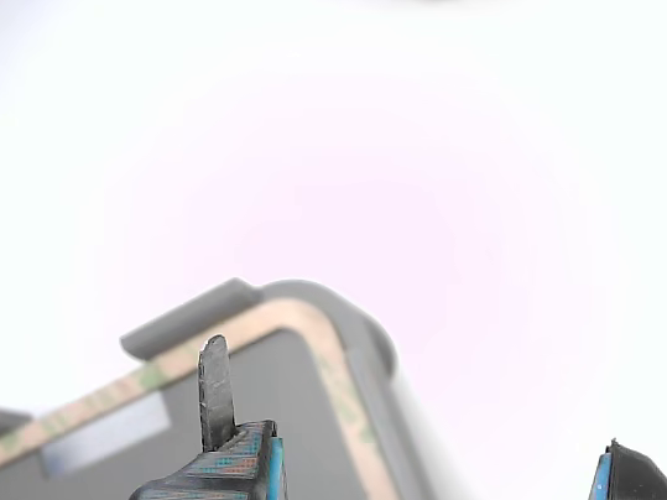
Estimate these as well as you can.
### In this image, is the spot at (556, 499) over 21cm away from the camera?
yes

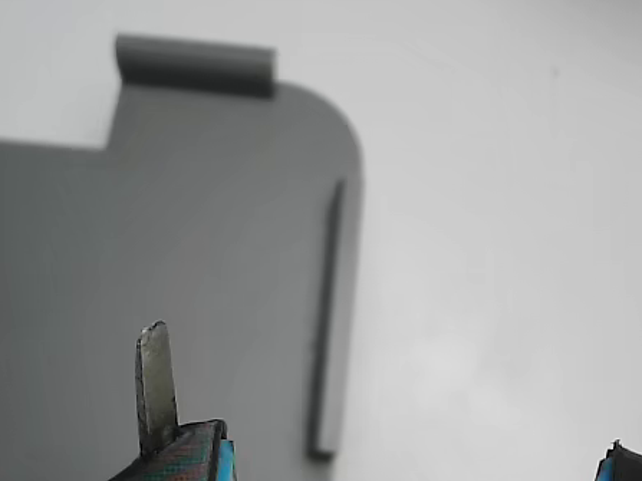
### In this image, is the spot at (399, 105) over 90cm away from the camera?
no

